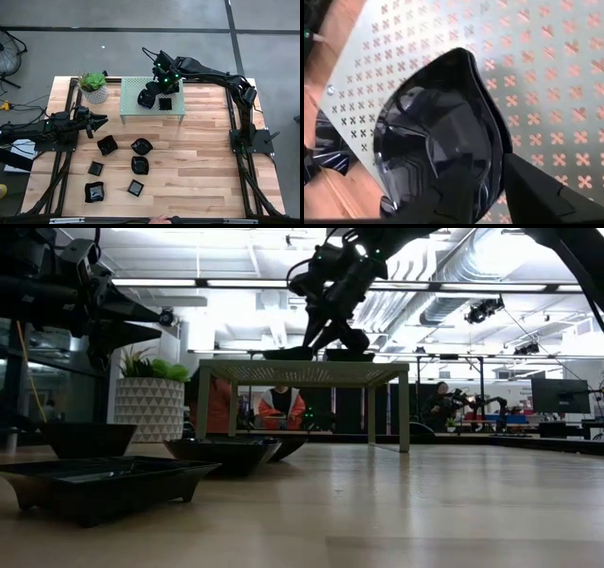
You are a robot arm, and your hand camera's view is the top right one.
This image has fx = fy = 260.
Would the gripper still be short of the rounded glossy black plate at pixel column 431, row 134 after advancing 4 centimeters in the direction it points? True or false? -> false
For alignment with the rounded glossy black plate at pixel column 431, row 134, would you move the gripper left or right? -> left
